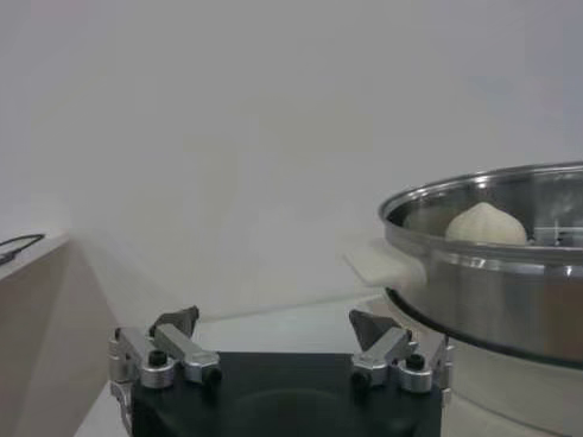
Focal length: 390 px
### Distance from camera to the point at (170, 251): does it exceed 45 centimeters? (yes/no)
yes

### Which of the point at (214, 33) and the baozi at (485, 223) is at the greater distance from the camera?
point at (214, 33)

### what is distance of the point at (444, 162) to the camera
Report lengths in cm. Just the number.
66.1

